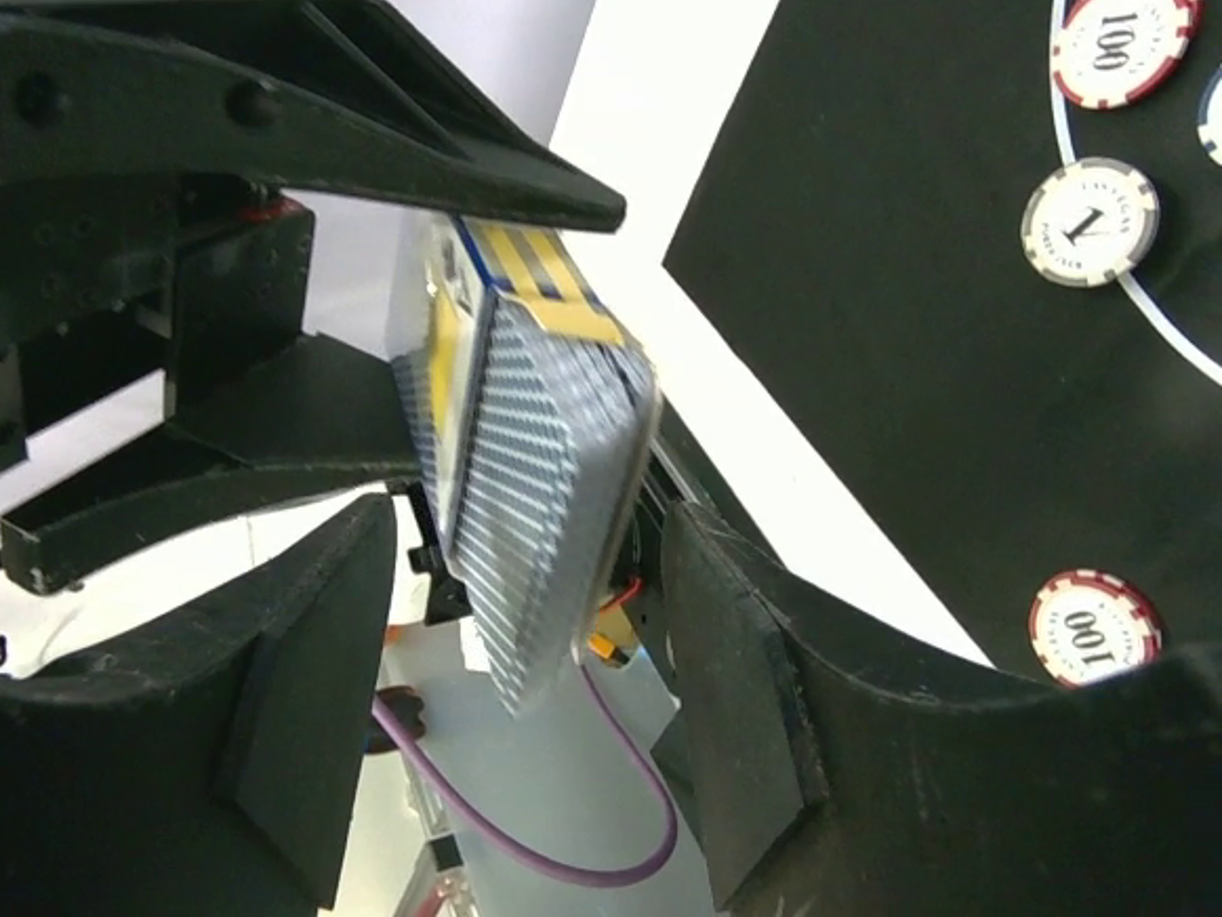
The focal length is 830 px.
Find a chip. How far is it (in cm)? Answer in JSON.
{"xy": [1092, 627], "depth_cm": 27.4}
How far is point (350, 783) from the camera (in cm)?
11.5
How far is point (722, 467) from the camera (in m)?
0.45
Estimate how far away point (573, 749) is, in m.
0.59
